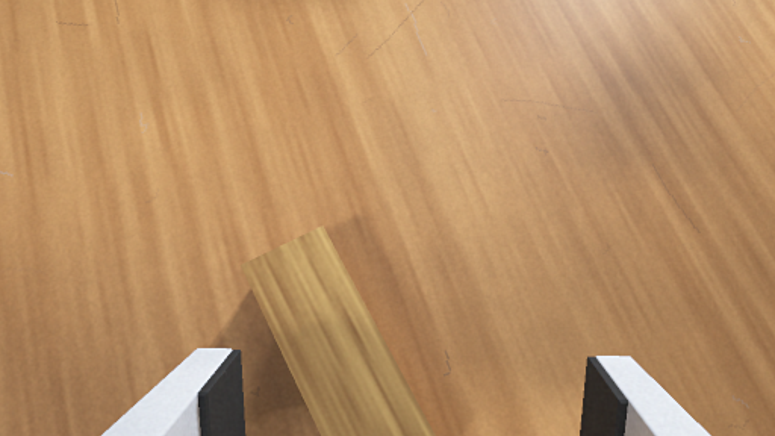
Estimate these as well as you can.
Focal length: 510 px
> Exercise: find the lateral displacement from the fingertips to the block.
Left 0.014 metres.
> From where the fingers are now, what move reaches the spot at (217, 249)? Give all three directions.
Left 0.050 metres / up 0.024 metres / forward 0.033 metres.
> Say how far the tool tip is from the spot at (26, 133).
About 0.124 metres.
> Ignoring left-right and up-down, how far ahead of the fingers along the approach axis is the block?
About 0.006 metres.
> Along the gripper's own up/down axis, how far is the block from the gripper's pointing line?
Up 0.004 metres.
